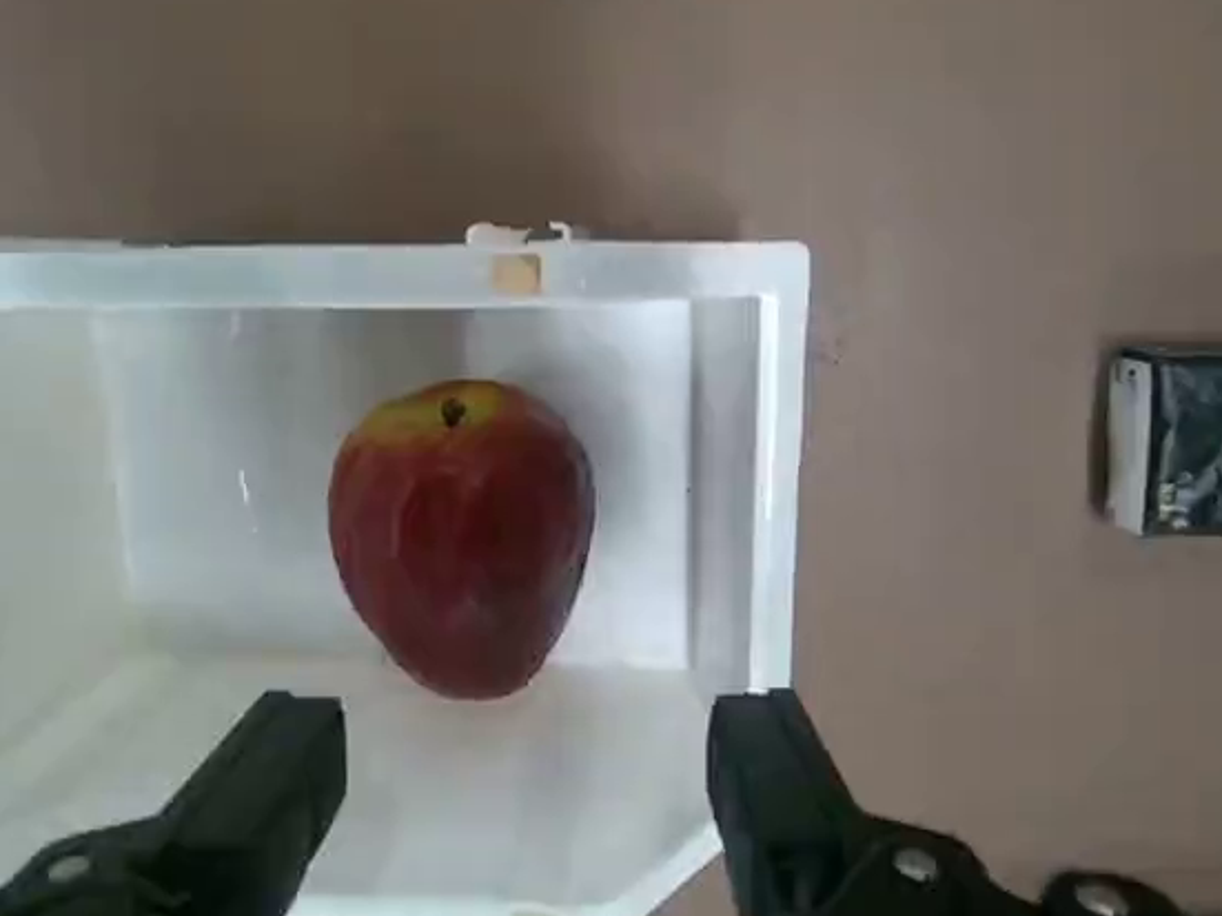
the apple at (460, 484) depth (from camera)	21 centimeters
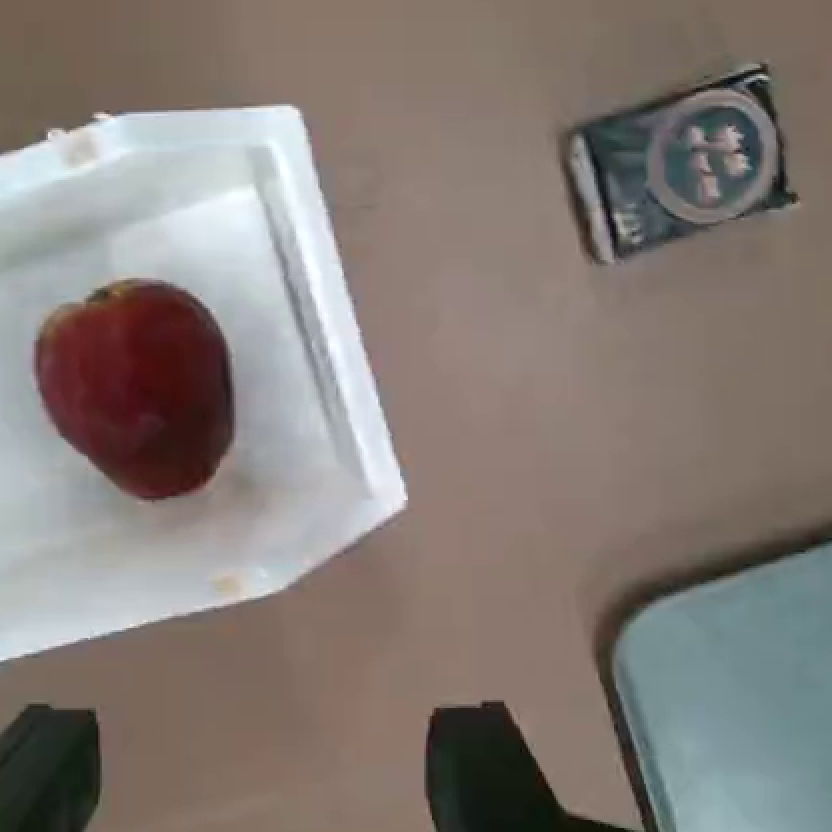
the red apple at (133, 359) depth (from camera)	28 centimeters
